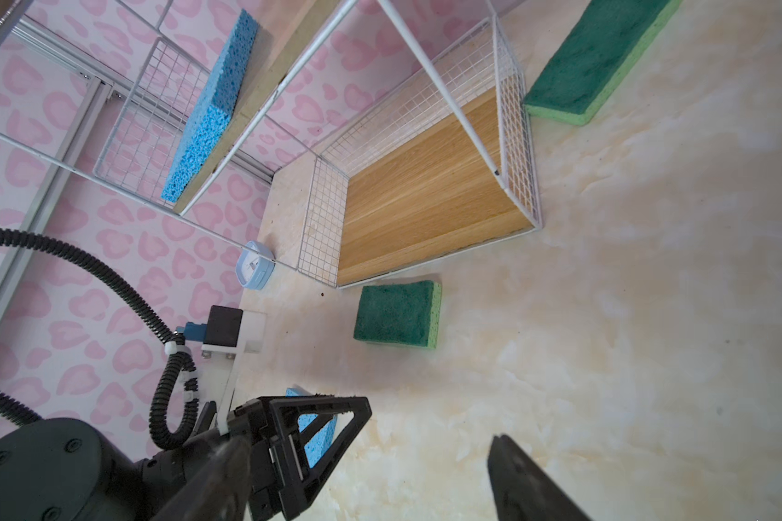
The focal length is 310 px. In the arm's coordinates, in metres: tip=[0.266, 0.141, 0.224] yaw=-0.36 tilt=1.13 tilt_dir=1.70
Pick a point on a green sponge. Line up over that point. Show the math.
Green sponge: pixel (610, 37)
Spot straight below the gripper: (573, 449)
Error right in the picture ≈ 0.117 m
Error up in the picture ≈ 0.314 m
Picture right, in the arm's axes = (cos(yaw), sin(yaw)) = (cos(-0.36), sin(-0.36)) = (0.936, -0.352)
Picture up, in the arm's axes = (-sin(yaw), cos(yaw)) = (0.352, 0.936)
Move = error right × picture right + error up × picture up = 0.117 × (0.936, -0.352) + 0.314 × (0.352, 0.936) = (0.220, 0.253) m
Goal = tip + move = (0.266, 0.141) + (0.220, 0.253) = (0.486, 0.394) m
Distance to move = √(0.220² + 0.253²) = 0.335 m
Lined up before moving (within 0.02 m)? 0.335 ≥ 0.02, so no
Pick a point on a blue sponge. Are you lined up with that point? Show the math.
Blue sponge: pixel (214, 108)
Spot straight below the gripper: (573, 449)
Error right in the picture ≈ -0.106 m
Error up in the picture ≈ 0.200 m
Picture right, in the arm's axes = (cos(yaw), sin(yaw)) = (cos(-0.36), sin(-0.36)) = (0.936, -0.352)
Picture up, in the arm's axes = (-sin(yaw), cos(yaw)) = (0.352, 0.936)
Move = error right × picture right + error up × picture up = -0.106 × (0.936, -0.352) + 0.200 × (0.352, 0.936) = (-0.029, 0.225) m
Goal = tip + move = (0.266, 0.141) + (-0.029, 0.225) = (0.237, 0.366) m
Distance to move = √((-0.029)² + 0.225²) = 0.227 m
Lined up (within 0.02 m)? 0.227 ≥ 0.02, so no
